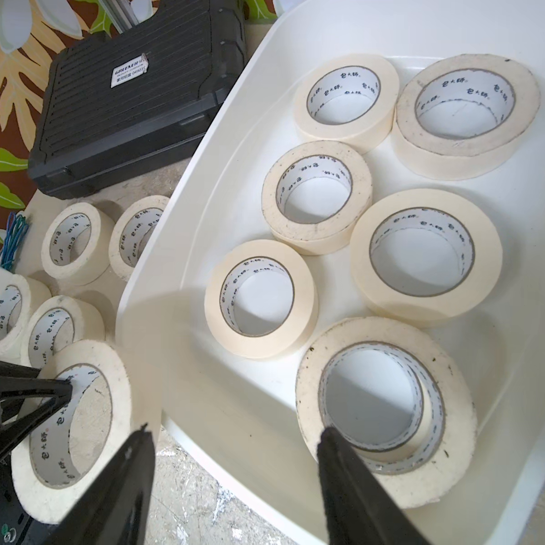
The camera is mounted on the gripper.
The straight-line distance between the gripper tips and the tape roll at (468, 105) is four hundred eleven millimetres.
